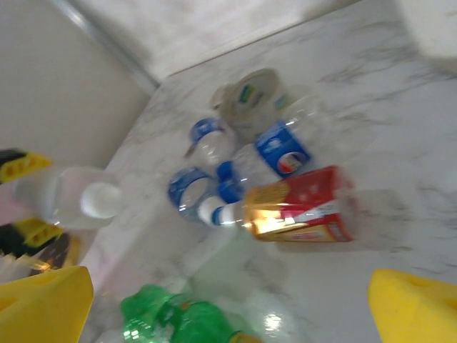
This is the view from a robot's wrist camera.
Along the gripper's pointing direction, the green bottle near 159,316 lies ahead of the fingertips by 0.108 metres.
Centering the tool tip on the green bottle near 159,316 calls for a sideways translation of 0.065 metres left.
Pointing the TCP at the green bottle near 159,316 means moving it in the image down.
